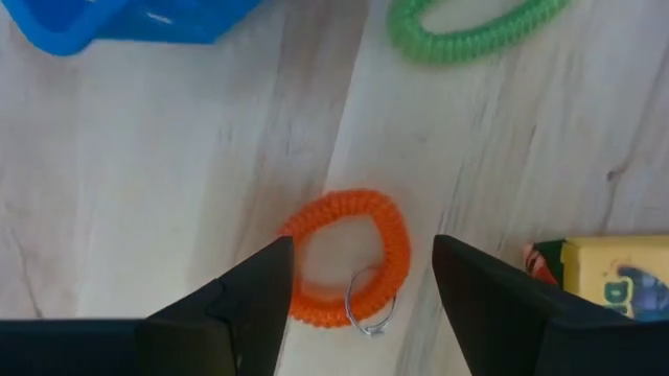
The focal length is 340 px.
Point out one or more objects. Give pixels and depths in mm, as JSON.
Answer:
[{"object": "small grey metal loop clip", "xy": [365, 311], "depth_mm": 121}]

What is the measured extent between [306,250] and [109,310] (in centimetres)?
8.6

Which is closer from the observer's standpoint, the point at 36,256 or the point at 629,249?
the point at 629,249

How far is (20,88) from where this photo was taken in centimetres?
12.7

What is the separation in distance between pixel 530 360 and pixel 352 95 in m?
0.090

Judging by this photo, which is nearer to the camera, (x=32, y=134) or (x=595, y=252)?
(x=595, y=252)

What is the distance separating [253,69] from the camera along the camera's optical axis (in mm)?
119

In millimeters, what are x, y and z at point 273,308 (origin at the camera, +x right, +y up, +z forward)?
(-15, -28, 81)

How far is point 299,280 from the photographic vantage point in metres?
0.126

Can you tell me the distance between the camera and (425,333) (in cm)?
12.5

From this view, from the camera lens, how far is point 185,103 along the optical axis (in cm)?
12.2

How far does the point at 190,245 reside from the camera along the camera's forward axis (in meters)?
0.129

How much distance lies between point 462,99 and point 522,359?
81 millimetres

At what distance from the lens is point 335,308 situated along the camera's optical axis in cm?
12.2

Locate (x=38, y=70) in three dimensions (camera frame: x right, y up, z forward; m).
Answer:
(-0.112, 0.045, 0.126)

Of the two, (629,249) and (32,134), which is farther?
(32,134)

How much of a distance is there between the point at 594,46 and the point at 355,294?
0.115 metres

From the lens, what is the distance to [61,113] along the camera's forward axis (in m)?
0.127
